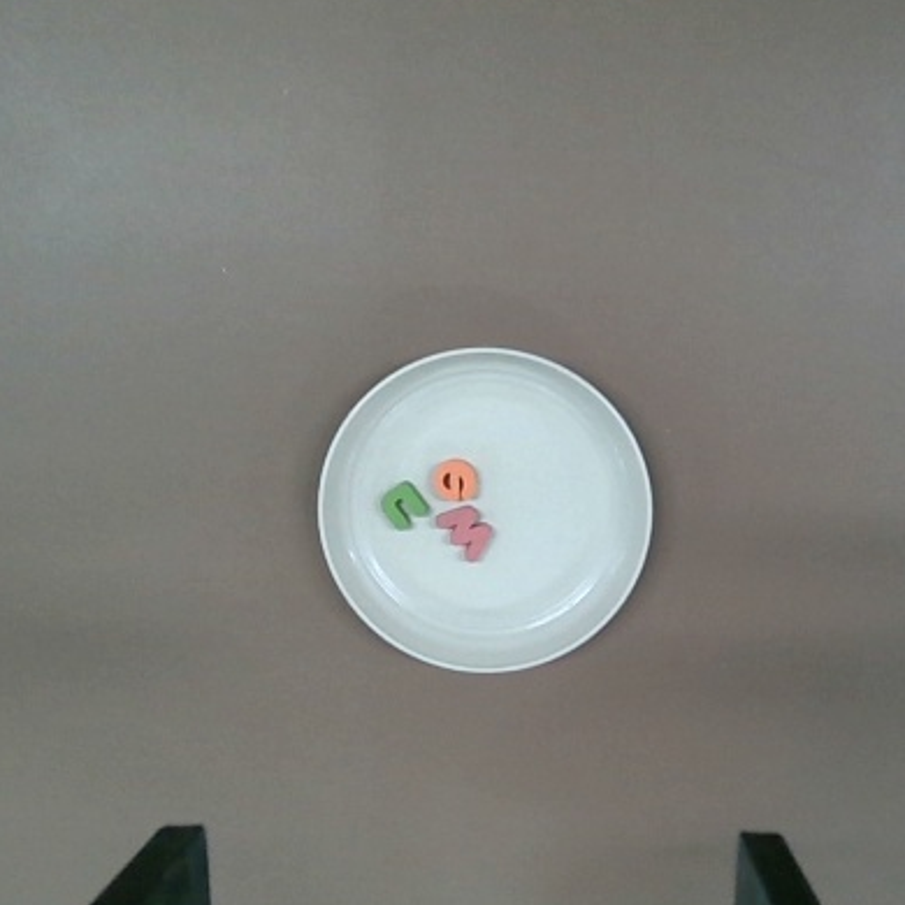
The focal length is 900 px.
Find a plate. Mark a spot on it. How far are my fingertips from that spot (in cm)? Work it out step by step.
Where the fingertips would meet: pixel (480, 852), depth ≈ 16.4 cm
Plate: pixel (562, 504), depth ≈ 55.6 cm
Ahead = object depth − fingertip depth = 55.6 − 16.4 = 39.2 cm
Right of the fingertips ≈ 2.5 cm
Down from the fingertips ≈ -7.3 cm
Distance = √(ahead² + right² + down²) = √(39.2² + 2.5² + (-7.3)²) = 40.0 cm
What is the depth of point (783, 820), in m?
0.612
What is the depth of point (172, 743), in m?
0.591
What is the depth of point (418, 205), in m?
0.518
